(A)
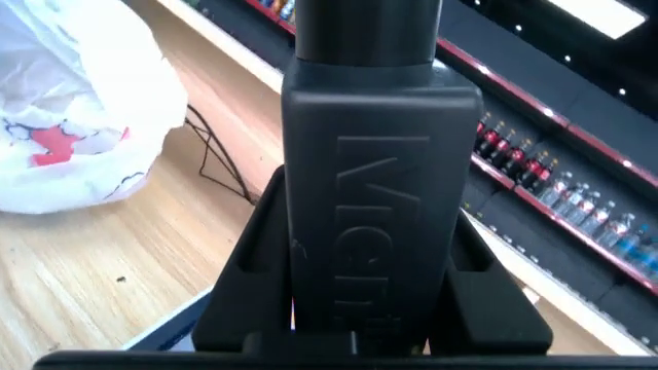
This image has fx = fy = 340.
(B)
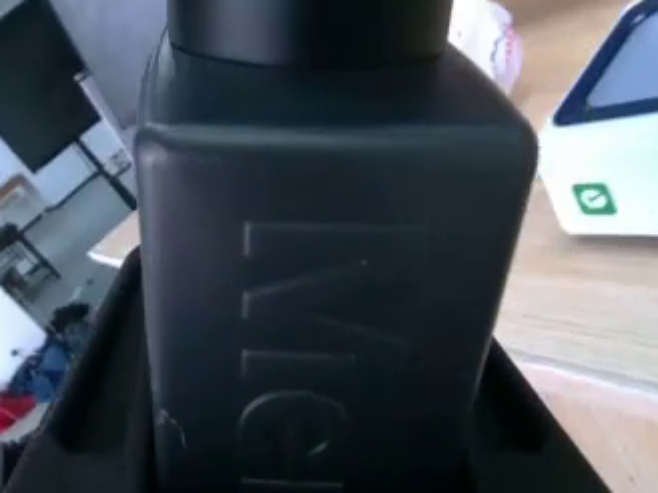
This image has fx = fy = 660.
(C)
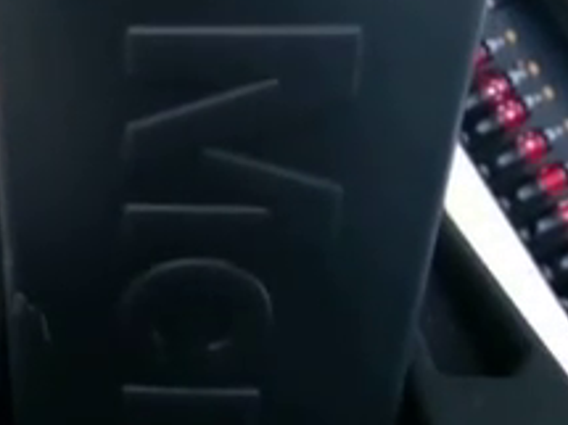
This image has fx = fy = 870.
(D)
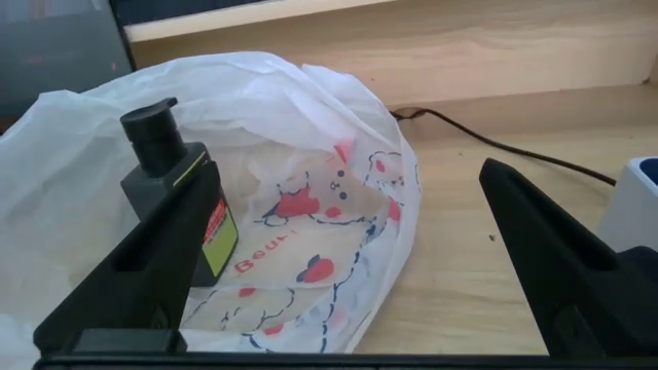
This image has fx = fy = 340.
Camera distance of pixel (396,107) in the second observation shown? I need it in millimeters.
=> The depth is 61 mm.
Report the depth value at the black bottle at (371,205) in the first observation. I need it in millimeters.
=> Maybe 63 mm.
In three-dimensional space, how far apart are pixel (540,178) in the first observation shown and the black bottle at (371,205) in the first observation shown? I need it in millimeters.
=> ~2205 mm
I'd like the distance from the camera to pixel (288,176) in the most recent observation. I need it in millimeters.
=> Maybe 351 mm.
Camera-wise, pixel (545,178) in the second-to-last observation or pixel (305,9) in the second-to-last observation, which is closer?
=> The closer one is pixel (305,9) in the second-to-last observation.
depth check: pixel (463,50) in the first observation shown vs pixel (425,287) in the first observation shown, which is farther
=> pixel (463,50) in the first observation shown
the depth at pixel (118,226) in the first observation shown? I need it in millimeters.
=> Approximately 294 mm.
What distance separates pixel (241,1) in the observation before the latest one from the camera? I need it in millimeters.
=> Close to 54 mm.
